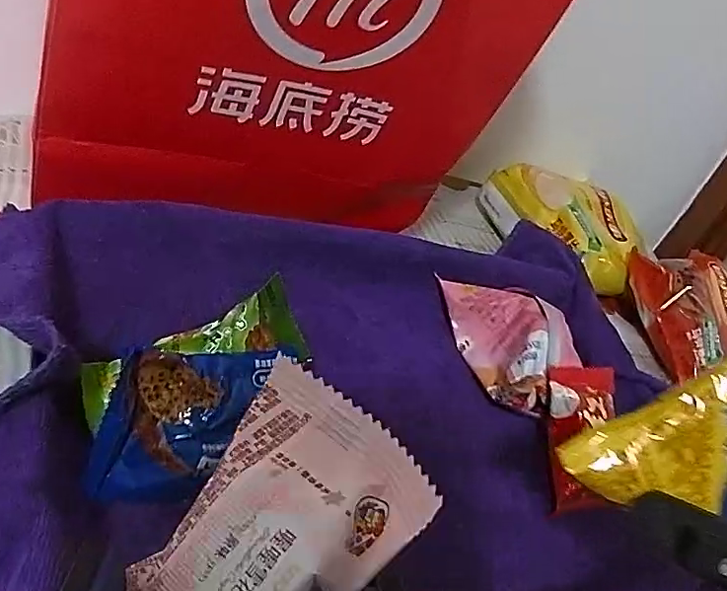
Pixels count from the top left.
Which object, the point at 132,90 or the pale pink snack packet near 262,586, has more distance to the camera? The point at 132,90
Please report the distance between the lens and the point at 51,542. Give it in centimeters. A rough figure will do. Approx. 13 centimeters
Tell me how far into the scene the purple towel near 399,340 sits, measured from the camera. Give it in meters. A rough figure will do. Approx. 0.31 meters
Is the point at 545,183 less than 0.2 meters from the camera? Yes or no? No
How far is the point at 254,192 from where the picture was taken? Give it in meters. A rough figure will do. Approx. 0.31 meters
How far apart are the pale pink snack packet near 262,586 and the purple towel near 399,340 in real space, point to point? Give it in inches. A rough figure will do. Approx. 9 inches
